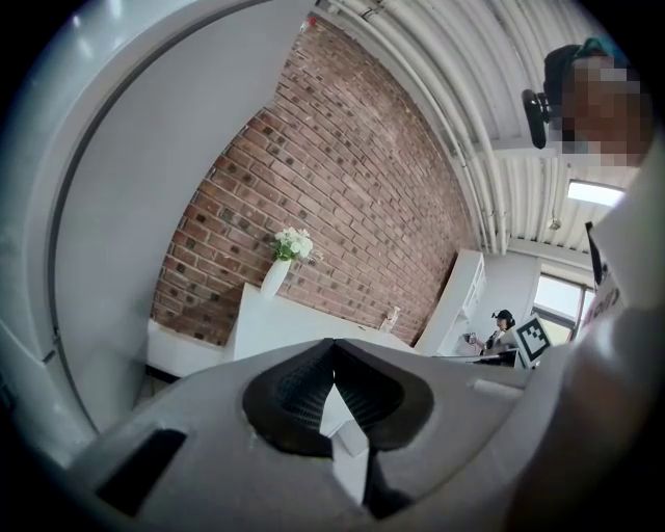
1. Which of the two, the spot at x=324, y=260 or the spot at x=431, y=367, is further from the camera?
spot at x=324, y=260
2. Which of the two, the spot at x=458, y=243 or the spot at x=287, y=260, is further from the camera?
spot at x=458, y=243
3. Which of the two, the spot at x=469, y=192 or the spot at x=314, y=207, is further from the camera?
spot at x=469, y=192
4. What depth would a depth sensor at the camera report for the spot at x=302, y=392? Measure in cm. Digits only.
7.1
